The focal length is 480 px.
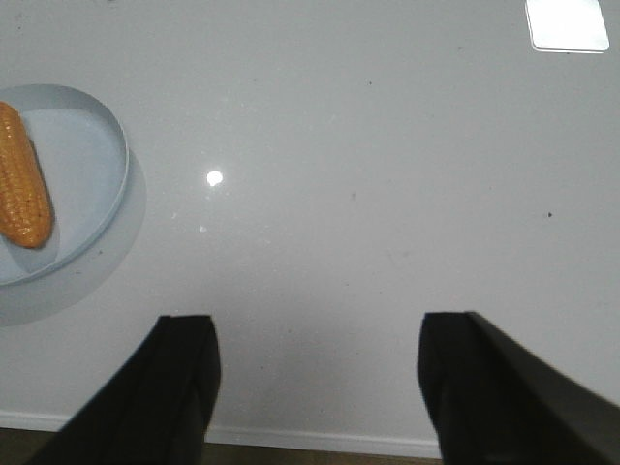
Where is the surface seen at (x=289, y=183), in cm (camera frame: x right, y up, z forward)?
(-1.4, 3.1, 38.6)

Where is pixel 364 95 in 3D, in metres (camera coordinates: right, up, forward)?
(0.051, 0.112, 0.424)

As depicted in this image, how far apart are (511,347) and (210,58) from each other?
1.369 ft

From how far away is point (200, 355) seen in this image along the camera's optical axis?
3.76 inches

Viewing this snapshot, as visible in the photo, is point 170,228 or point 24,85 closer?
point 170,228

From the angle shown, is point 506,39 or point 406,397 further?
point 506,39

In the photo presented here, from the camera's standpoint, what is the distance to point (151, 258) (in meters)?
0.360

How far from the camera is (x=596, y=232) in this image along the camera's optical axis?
36.0 cm

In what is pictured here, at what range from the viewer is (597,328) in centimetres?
32.9

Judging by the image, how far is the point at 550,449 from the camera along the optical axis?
0.232ft

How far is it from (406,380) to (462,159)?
183 mm

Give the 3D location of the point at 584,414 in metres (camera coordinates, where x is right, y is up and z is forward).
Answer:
(0.042, -0.029, 0.073)

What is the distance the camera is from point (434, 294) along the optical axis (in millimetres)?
343

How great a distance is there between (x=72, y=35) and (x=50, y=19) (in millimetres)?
34

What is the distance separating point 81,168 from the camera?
15.64 inches

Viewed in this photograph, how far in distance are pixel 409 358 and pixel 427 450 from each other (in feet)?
0.183

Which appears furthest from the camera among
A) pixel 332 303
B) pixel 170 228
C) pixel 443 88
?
pixel 443 88

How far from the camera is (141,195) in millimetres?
385

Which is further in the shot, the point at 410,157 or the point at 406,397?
the point at 410,157

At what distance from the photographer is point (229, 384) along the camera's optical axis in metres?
0.319

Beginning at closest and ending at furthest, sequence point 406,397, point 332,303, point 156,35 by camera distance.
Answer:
point 406,397 → point 332,303 → point 156,35

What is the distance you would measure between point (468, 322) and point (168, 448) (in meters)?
0.066

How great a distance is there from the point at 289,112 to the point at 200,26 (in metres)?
0.138
